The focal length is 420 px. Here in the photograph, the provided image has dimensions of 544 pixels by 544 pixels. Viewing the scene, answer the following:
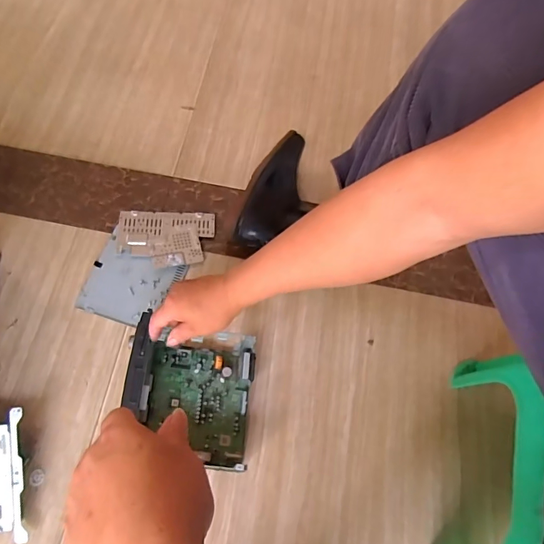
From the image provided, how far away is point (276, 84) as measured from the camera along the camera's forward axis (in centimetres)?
100.8

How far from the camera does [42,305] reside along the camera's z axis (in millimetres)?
690

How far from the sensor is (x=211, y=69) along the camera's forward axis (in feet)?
3.282

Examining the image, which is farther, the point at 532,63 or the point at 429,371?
the point at 429,371

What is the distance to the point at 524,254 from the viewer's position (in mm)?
393

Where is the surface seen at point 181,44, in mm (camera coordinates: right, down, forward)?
(-225, -551, 1035)

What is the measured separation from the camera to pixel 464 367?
723mm

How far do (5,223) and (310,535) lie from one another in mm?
746

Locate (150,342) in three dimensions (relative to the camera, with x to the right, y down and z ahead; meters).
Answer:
(-0.171, 0.098, 0.566)

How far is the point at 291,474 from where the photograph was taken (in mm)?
616

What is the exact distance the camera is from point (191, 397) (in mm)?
635

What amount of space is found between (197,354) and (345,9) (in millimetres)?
999

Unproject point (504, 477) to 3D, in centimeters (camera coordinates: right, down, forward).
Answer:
(35.5, 31.9, 67.9)

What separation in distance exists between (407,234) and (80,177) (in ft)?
2.234

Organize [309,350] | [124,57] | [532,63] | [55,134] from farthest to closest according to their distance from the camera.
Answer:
[124,57] > [55,134] > [309,350] > [532,63]

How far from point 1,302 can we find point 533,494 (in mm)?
808

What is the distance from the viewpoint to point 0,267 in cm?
71.7

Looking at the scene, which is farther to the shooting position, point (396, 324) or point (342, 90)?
point (342, 90)

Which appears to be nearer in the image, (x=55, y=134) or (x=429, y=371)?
(x=429, y=371)

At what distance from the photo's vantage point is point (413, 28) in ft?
3.840

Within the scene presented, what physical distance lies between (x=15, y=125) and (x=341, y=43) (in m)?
0.801

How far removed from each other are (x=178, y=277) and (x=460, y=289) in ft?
1.664

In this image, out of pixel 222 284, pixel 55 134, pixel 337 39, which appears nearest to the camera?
pixel 222 284
